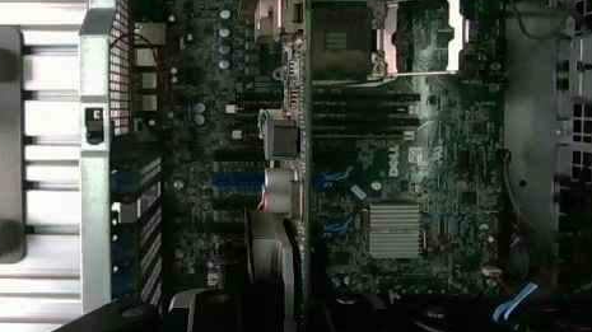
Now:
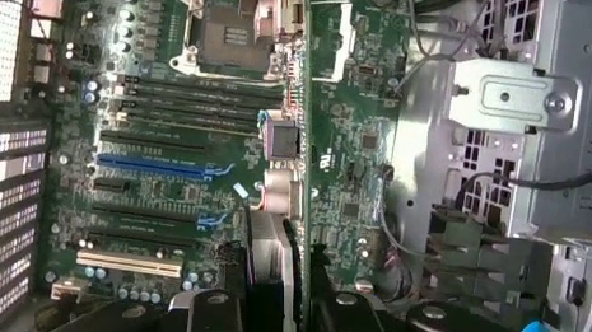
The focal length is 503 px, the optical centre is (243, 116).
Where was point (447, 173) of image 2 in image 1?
[555, 149]
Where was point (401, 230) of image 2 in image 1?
[517, 212]
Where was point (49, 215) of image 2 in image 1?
[170, 241]
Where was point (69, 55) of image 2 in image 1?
[174, 80]
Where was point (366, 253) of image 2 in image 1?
[491, 238]
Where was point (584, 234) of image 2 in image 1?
out of view
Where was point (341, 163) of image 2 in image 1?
[454, 152]
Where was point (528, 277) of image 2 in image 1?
out of view
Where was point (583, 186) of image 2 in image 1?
out of view
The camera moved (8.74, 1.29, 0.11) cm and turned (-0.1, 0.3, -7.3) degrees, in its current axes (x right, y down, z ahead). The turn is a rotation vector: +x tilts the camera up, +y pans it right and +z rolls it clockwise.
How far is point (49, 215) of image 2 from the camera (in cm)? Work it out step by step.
In image 1: (170, 241)
Lens distortion: small
Without the rotation = (170, 241) rotated by (0.1, -0.3, 7.3) degrees = (152, 230)
Parallax in x = 152 − 49 = 103 px
Pixels from centre = 152 − 243 = -91 px
Depth = (focal length × move right − pixels from centre × move ahead) ÷ parallax = (503 × 8.74 − (-91) × 0.11) ÷ 103 = (4396.22 − (-10.01)) ÷ 103 = 4406.23 ÷ 103 = 42.8 cm
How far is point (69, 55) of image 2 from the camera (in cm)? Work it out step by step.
In image 1: (174, 80)
Lens distortion: small
Without the rotation = (174, 80) rotated by (0.1, -0.3, 7.3) degrees = (177, 70)
Parallax in x = 177 − 69 = 108 px
Pixels from centre = 177 − 243 = -66 px
Depth = (focal length × move right − pixels from centre × move ahead) ÷ parallax = (503 × 8.74 − (-66) × 0.11) ÷ 108 = (4396.22 − (-7.26)) ÷ 108 = 4403.48 ÷ 108 = 40.8 cm
